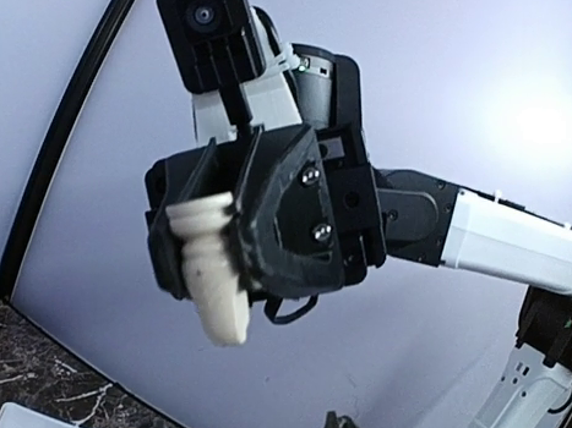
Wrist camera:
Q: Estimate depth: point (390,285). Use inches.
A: 23.5
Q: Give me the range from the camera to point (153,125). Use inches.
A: 26.1
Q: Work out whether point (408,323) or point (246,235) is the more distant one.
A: point (408,323)
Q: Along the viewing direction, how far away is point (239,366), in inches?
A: 24.5
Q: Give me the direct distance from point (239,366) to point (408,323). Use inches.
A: 10.4
